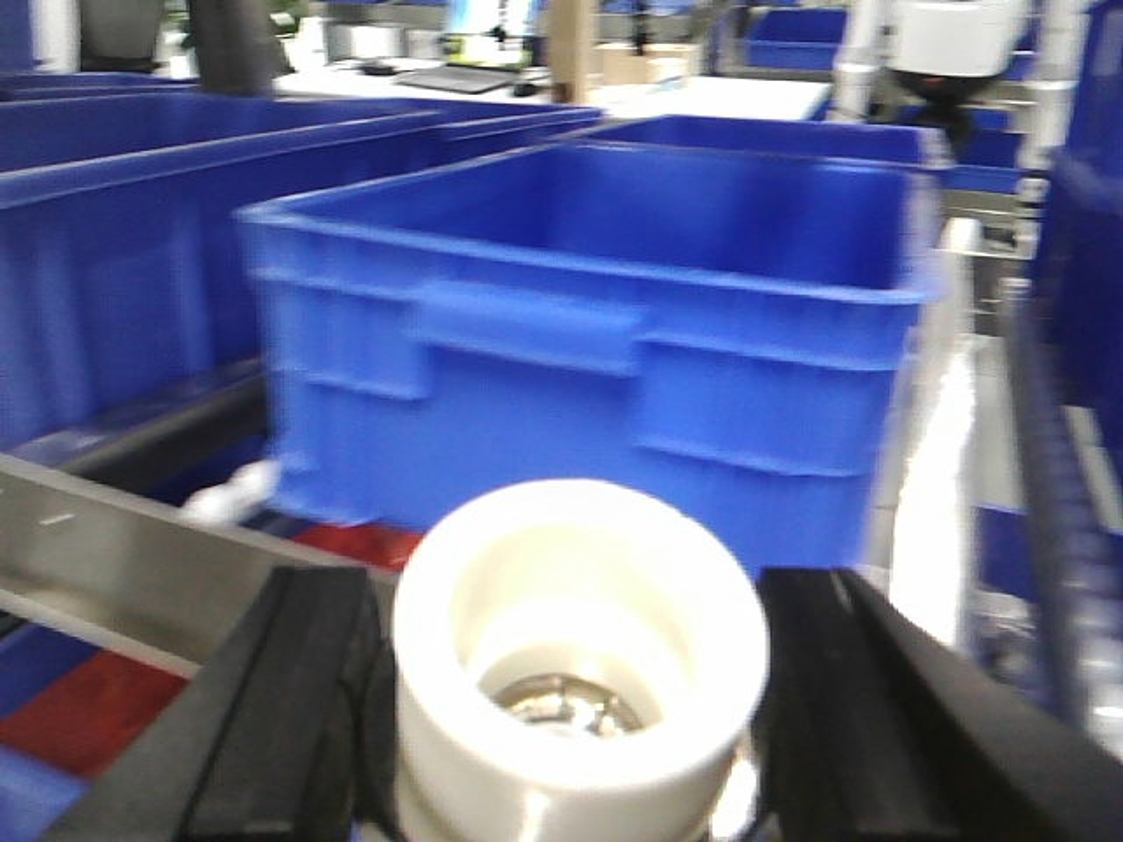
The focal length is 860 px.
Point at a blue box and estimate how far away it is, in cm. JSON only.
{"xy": [672, 323], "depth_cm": 35.7}
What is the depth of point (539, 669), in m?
0.113
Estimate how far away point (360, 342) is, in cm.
43.4
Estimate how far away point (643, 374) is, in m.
0.371
